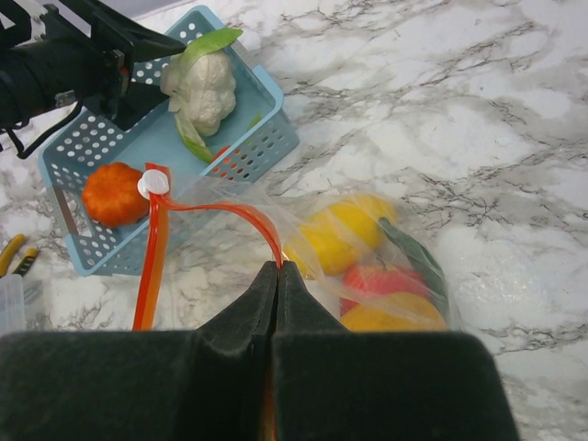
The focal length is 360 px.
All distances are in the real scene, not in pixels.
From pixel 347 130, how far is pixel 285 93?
10.5 centimetres

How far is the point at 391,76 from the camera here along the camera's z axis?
41.6 centimetres

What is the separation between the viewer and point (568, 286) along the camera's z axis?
0.306m

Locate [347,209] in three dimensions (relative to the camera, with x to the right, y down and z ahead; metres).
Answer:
(0.048, -0.013, 0.341)

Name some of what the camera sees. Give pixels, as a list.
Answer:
- clear zip-top bag (303, 207)
- orange-red zipper (230, 209)

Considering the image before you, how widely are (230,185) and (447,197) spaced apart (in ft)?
0.766

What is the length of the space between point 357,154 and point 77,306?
42.4 cm

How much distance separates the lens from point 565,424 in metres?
0.284

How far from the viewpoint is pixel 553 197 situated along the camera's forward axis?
1.072ft

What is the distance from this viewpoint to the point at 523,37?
375mm

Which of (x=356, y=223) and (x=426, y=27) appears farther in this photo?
(x=426, y=27)

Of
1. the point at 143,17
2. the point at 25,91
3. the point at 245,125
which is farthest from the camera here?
the point at 143,17

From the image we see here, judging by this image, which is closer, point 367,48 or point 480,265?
point 480,265

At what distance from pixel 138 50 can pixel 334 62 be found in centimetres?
22.9

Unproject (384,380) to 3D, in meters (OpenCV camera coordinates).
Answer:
(0.008, 0.014, 0.031)

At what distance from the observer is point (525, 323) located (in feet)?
1.017

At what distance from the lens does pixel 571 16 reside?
1.192 feet

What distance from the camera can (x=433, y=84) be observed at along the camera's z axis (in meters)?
0.396
